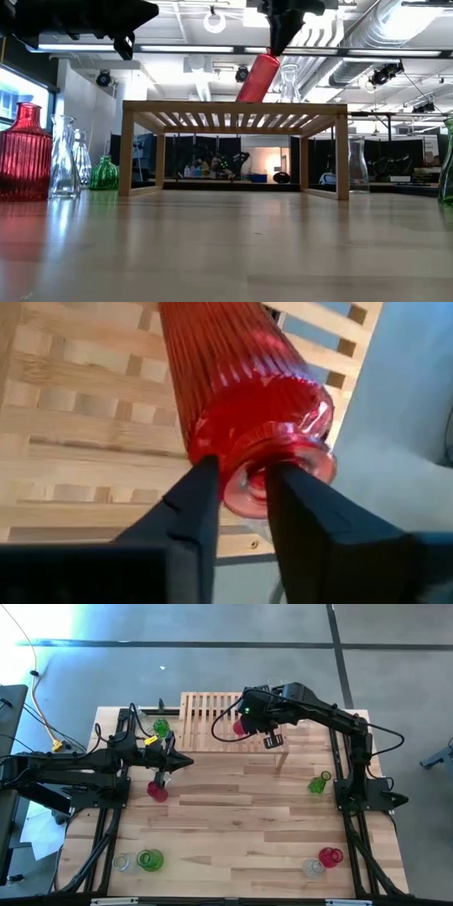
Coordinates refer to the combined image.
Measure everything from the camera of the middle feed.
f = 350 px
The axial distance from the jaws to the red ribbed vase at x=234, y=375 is 1 centimetre.
